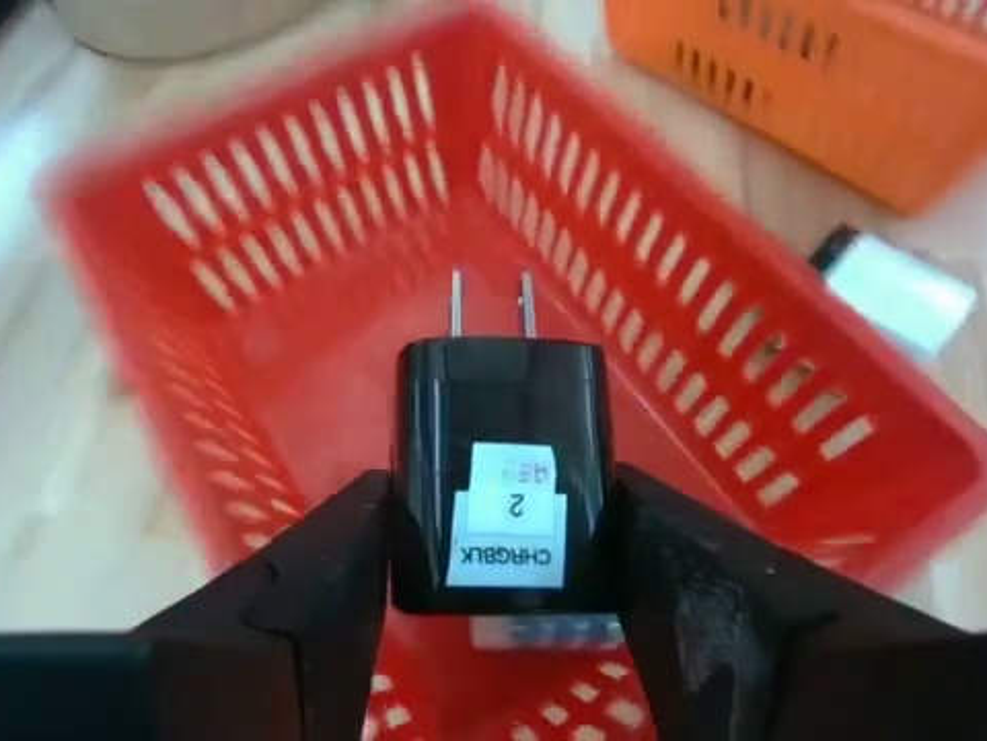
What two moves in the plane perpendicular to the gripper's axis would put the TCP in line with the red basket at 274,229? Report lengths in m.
It's 0.055 metres left and 0.031 metres up.
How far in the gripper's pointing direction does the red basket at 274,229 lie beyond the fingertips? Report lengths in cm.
Approx. 8.6 centimetres.
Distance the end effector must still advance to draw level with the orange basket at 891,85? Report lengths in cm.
About 9.0 centimetres, forward only.
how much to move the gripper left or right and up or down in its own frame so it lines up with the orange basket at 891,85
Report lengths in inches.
Move 4.2 inches right and 2.7 inches up.
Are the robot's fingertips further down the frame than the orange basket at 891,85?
Yes.
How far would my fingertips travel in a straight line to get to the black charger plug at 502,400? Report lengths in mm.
Looks like 22 millimetres.
